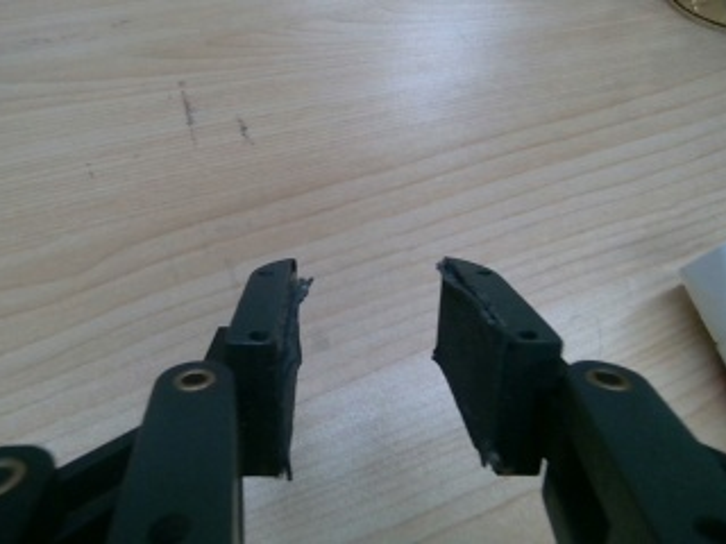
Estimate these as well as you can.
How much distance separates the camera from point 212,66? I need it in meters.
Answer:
0.221
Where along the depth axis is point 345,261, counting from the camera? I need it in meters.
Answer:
0.174
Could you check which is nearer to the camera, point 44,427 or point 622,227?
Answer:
point 44,427
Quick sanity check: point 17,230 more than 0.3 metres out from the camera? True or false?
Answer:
False.
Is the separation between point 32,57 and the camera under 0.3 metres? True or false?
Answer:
True.
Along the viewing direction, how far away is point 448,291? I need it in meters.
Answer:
0.103
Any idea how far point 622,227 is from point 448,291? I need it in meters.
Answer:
0.123
